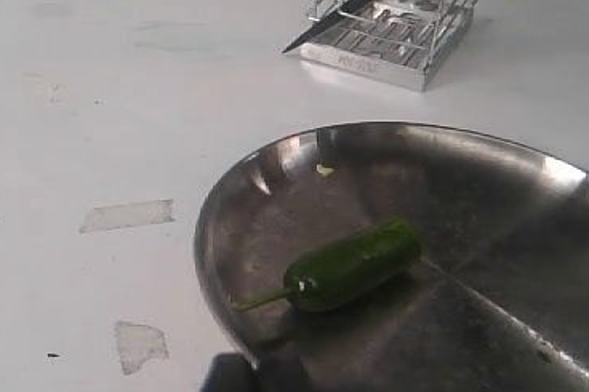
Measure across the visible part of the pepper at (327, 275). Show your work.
Real size ≈ 2.7 cm
Endpoints: (316, 250), (340, 304)
Size in pixels = √((340 − 316)² + (304 − 250)²) = 59 px
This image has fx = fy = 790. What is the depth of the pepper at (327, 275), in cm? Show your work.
Distance = focal length × real size ÷ size in pixels = 790 × 2.7 ÷ 59 = 36.2 cm
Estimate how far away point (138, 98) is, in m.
0.53
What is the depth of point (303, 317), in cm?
35.9
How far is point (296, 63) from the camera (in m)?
0.60
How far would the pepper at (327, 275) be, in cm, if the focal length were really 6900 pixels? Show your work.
Distance = focal length × real size ÷ size in pixels = 6900 × 2.7 ÷ 59 = 315.8 cm
